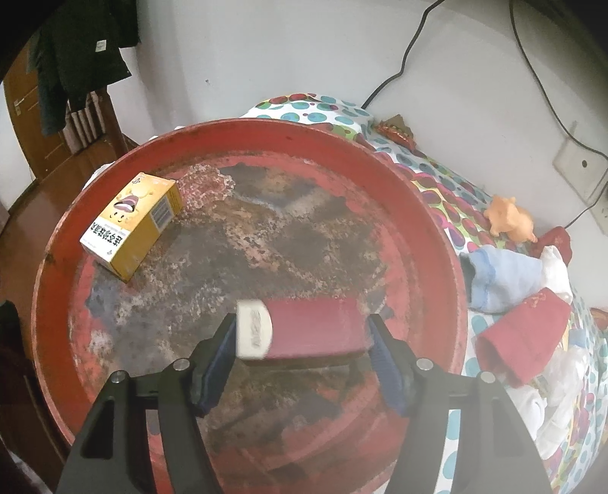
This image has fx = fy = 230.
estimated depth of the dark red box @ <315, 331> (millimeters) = 94
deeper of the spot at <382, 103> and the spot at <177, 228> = spot at <382, 103>
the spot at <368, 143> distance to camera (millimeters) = 274
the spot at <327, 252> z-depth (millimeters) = 176
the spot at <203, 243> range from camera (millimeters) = 169
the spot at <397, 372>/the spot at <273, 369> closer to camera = spot at <397, 372>
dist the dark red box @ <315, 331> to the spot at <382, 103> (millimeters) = 348
